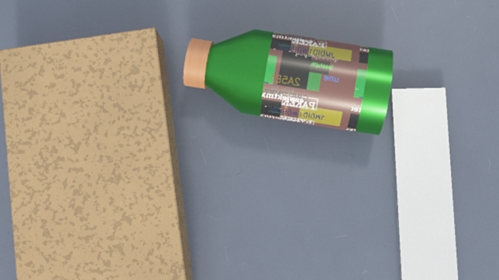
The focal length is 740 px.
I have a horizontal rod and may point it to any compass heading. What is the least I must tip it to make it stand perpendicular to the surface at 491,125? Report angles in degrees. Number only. 90
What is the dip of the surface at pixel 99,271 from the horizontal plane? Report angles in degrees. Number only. 0
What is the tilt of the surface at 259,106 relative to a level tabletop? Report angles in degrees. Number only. 61
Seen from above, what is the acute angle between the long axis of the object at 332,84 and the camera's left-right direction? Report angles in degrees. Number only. 10
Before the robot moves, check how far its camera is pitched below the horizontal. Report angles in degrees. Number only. 82
